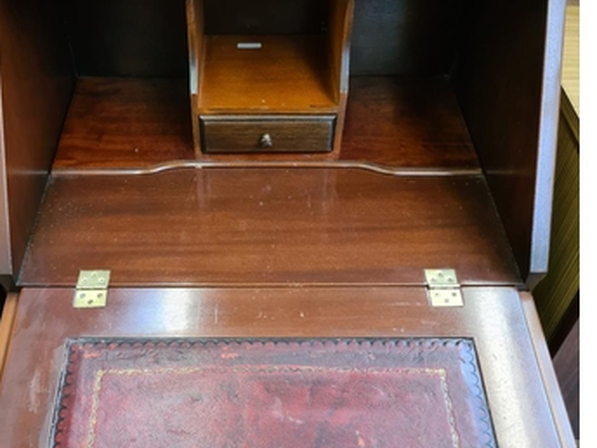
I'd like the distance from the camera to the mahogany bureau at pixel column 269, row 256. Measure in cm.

127.6

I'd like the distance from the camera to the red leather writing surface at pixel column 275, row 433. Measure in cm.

111.1

